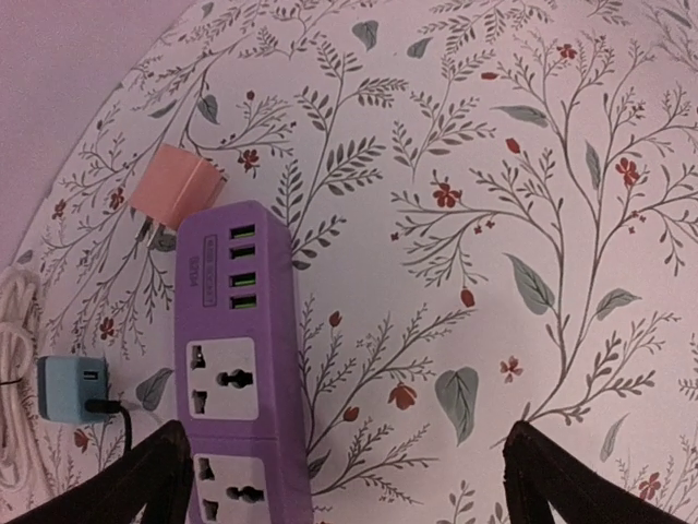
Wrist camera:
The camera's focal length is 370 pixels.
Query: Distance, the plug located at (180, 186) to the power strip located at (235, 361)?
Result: around 3.9 inches
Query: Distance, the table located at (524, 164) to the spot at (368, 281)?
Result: around 3.9 inches
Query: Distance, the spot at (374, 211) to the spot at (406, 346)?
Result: around 2.6 inches
